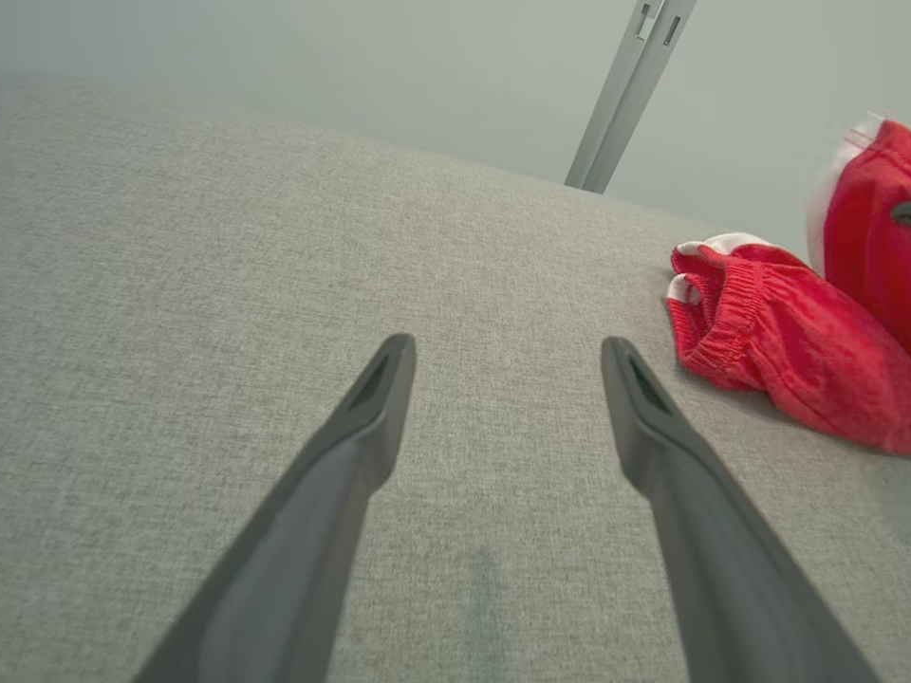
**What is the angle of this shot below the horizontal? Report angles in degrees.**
46°.

